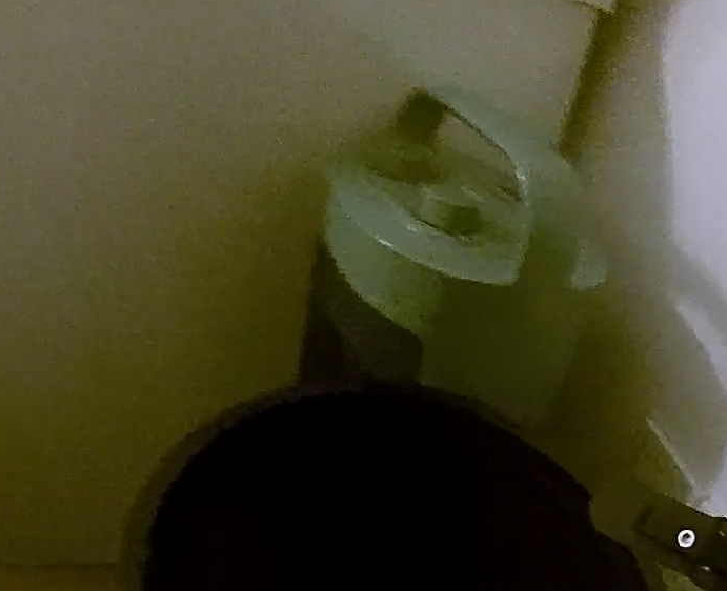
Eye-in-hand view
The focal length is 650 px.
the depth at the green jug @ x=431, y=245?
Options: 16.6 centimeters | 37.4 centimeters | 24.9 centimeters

37.4 centimeters

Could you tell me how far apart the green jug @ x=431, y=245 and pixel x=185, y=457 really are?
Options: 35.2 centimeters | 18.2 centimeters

18.2 centimeters

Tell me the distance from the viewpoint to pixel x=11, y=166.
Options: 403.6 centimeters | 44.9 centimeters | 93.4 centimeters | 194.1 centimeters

44.9 centimeters

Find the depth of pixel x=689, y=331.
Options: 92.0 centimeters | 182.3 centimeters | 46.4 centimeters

46.4 centimeters

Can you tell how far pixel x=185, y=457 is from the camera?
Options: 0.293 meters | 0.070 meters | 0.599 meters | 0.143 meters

0.293 meters

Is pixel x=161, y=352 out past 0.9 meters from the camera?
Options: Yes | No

No

